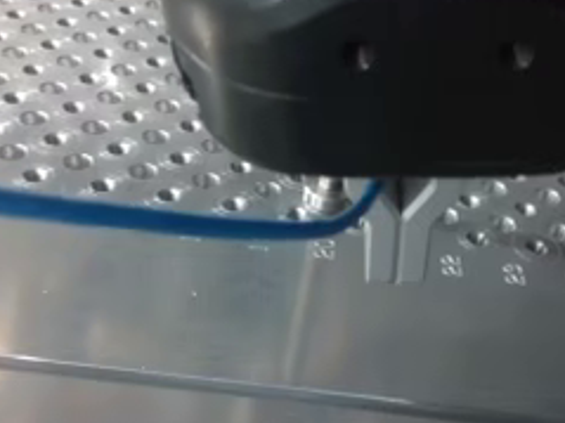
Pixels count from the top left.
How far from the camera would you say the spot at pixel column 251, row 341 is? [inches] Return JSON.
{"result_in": 7}
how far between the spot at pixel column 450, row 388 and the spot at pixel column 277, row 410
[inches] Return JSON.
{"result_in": 2}
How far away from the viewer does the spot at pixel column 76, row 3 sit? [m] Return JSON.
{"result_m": 0.32}
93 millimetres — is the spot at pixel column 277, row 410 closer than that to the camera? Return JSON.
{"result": false}
